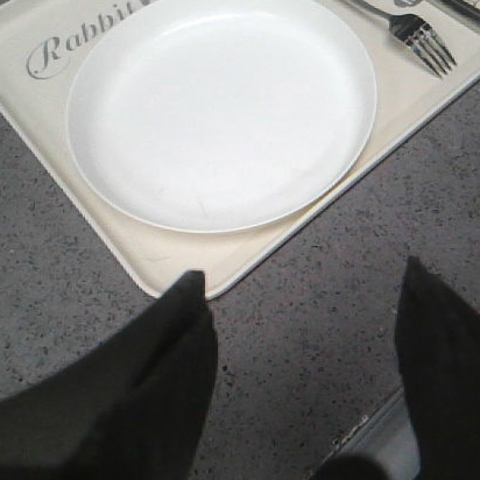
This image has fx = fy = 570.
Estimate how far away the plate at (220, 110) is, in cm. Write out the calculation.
True size ~ 18.3 cm
Edge pixels: (66, 108), (375, 108)
Size in pixels = 375 - 66 = 309 px
Distance = focal length * true size / size in pixels = 570 * 18.3 / 309 = 33.8 cm
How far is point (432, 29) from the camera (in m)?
0.363
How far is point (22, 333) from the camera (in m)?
0.294
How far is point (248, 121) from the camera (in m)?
0.349
